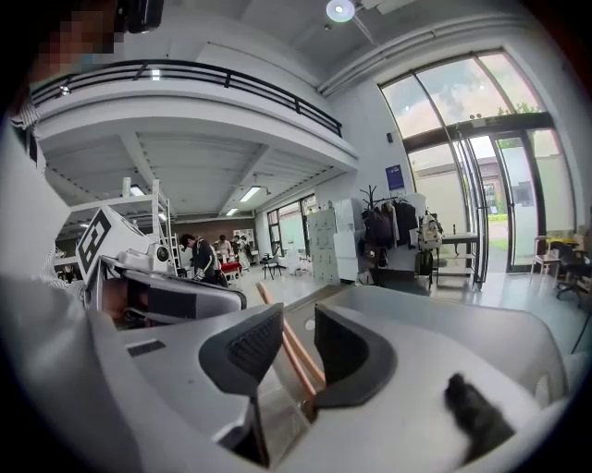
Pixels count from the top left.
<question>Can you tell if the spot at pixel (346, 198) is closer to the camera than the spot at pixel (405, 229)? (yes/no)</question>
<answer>No.</answer>
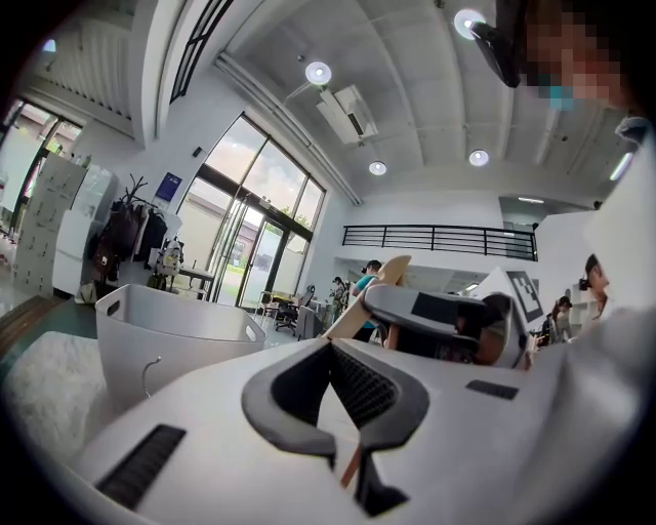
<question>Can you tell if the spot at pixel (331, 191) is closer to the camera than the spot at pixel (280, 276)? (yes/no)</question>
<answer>No.</answer>
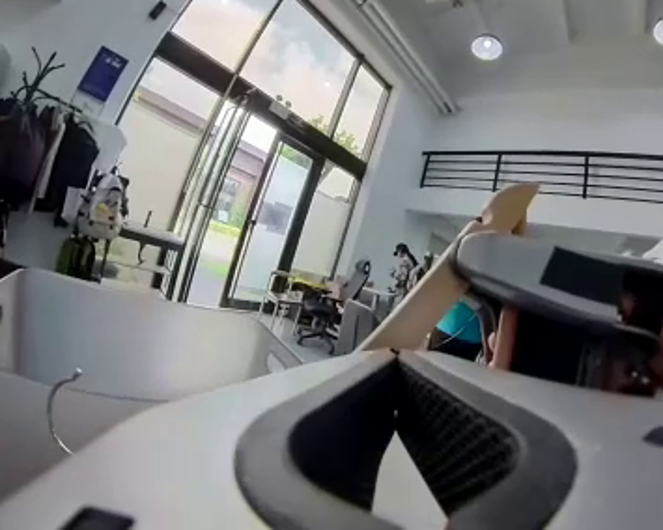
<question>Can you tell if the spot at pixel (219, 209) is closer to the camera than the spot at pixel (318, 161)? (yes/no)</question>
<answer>Yes.</answer>
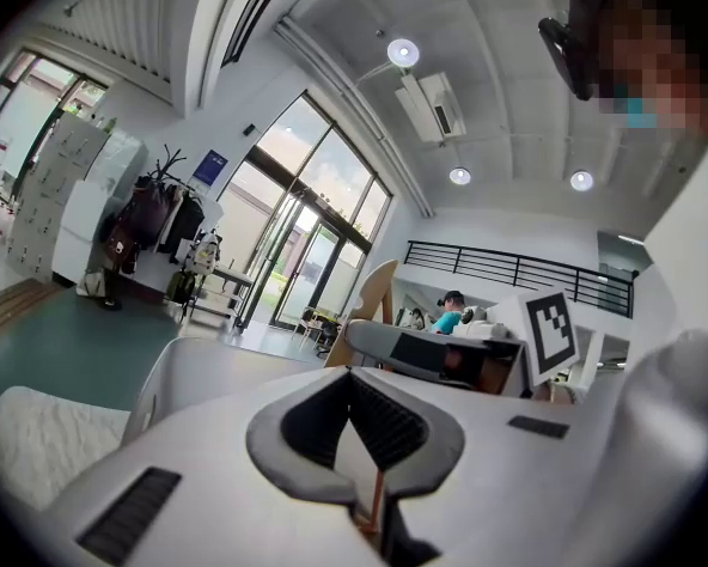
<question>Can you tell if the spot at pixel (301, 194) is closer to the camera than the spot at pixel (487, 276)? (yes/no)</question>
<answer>Yes.</answer>
